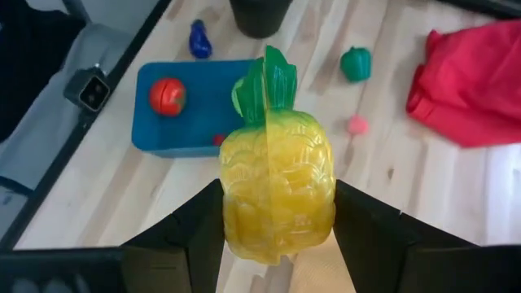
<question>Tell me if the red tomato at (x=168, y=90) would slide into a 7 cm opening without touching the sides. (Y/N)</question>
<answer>Y.</answer>
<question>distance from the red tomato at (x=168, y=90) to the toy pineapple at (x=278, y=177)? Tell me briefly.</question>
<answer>Best guess: 31.8 cm.</answer>
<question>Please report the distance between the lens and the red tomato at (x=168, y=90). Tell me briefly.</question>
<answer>I'd estimate 36.4 cm.</answer>
